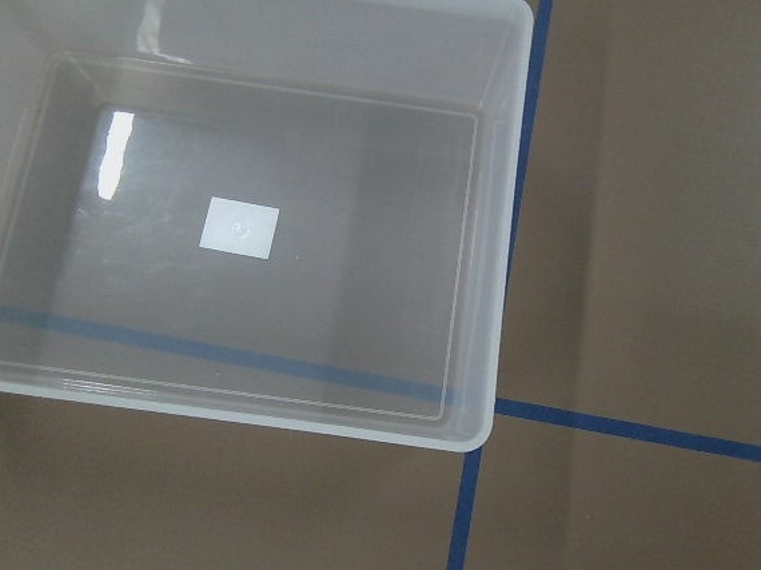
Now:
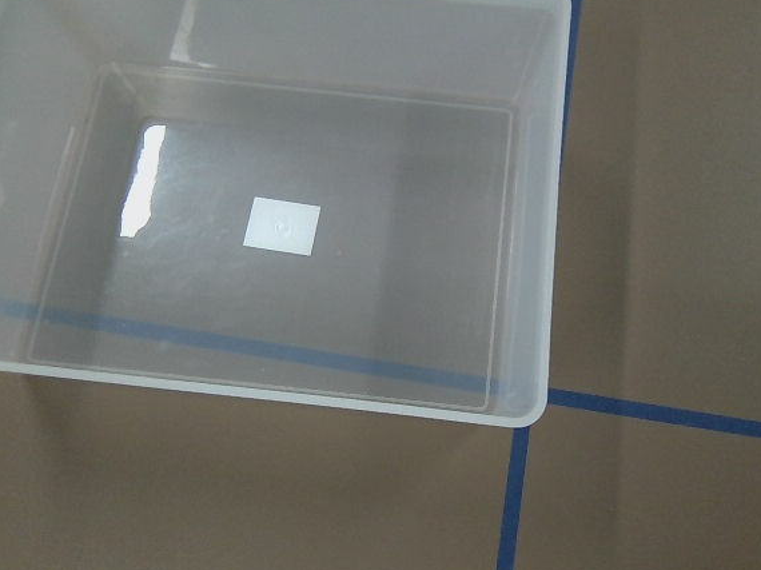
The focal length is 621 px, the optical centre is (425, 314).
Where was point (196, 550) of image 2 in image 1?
[146, 555]
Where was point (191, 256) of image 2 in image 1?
[146, 256]
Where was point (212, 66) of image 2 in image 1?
[171, 58]
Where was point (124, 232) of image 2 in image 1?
[77, 229]
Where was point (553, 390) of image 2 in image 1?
[510, 401]
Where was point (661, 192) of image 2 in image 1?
[624, 204]
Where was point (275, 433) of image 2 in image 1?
[228, 439]
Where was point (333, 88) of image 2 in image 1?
[295, 86]
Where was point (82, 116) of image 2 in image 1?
[34, 106]
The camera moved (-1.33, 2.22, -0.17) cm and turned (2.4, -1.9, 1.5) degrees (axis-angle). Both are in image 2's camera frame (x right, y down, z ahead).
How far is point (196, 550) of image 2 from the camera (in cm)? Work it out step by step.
In image 1: (146, 555)
Lens distortion: small
Without the rotation = (146, 555) rotated by (-2.4, 1.9, -1.5) degrees = (173, 589)
Shift in y = 589 − 550 = 39 px
Pixels from centre = 589 − 314 = 275 px
Depth = (focal length × move down − pixels from centre × move ahead) / shift = (621 × 2.22 − 275 × (-0.17)) / 39 = (1378.62 − (-46.75)) / 39 = 1425.37 / 39 = 36.5 cm
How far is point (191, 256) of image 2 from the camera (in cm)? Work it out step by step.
In image 1: (146, 256)
Lens distortion: small
Without the rotation = (146, 256) rotated by (-2.4, 1.9, -1.5) degrees = (170, 290)
Shift in y = 290 − 256 = 34 px
Pixels from centre = 290 − 314 = -24 px
Depth = (focal length × move down − pixels from centre × move ahead) / shift = (621 × 2.22 − (-24) × (-0.17)) / 34 = (1378.62 − 4.08) / 34 = 1374.54 / 34 = 40.4 cm
